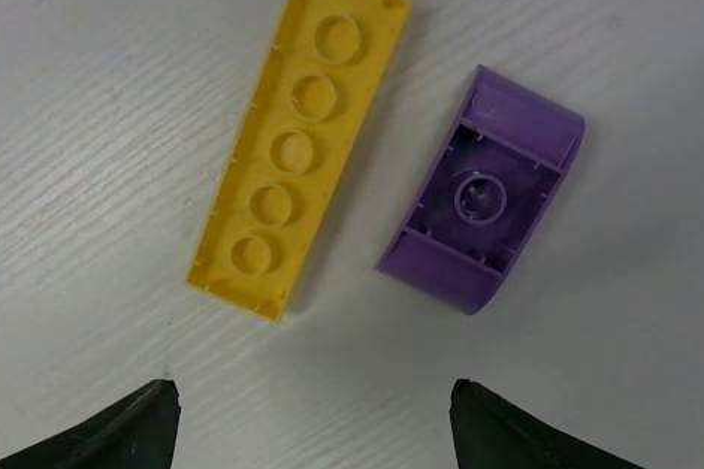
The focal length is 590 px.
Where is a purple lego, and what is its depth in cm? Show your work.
Pixel: (498, 172)
Edges: (433, 295), (536, 94)
Size in pixels = √((536 − 433)² + (295 − 94)²) = 226 px
Physical size ≈ 5.8 cm
Depth = focal length × physical size ÷ size in pixels = 590 × 5.8 ÷ 226 = 15.1 cm
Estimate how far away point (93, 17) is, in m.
0.169
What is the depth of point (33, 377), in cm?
20.3
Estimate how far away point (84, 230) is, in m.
0.187
